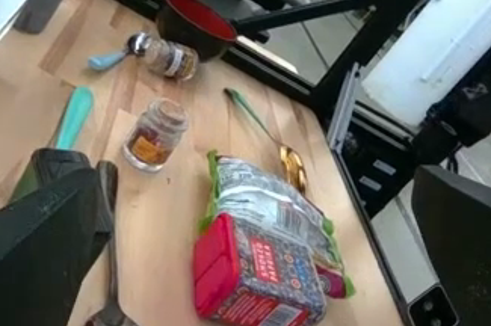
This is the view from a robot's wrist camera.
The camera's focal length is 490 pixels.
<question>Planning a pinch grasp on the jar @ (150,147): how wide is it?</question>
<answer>about 4.0cm</answer>
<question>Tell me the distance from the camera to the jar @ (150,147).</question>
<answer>about 42.4cm</answer>
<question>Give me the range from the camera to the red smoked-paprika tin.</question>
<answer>about 32.2cm</answer>
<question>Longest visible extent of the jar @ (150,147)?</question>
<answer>about 6.4cm</answer>
